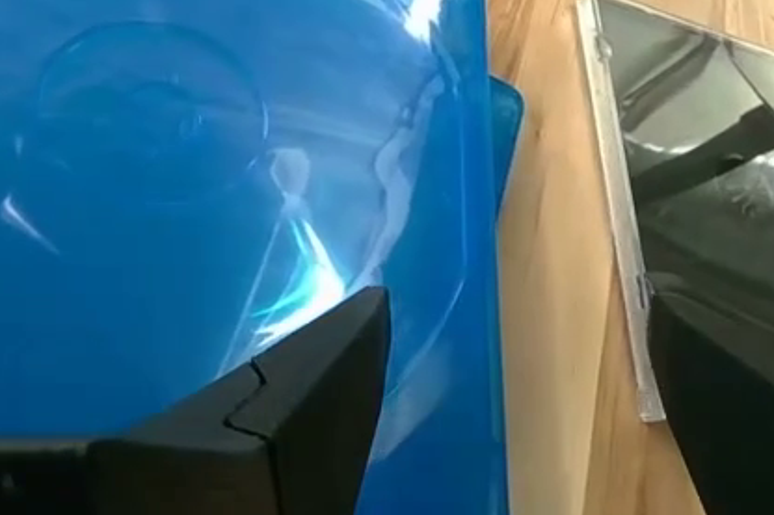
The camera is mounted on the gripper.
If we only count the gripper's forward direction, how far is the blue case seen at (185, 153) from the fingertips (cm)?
~2.4 centimeters
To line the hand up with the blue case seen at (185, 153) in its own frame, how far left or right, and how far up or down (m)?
0.070 meters to the left / 0.026 meters up
